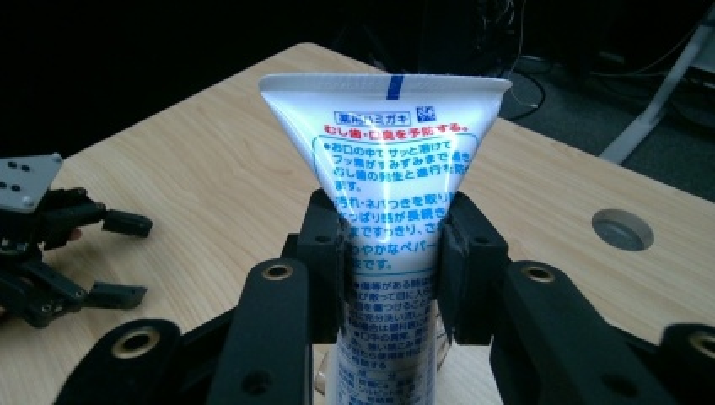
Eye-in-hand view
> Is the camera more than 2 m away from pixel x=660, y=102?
no
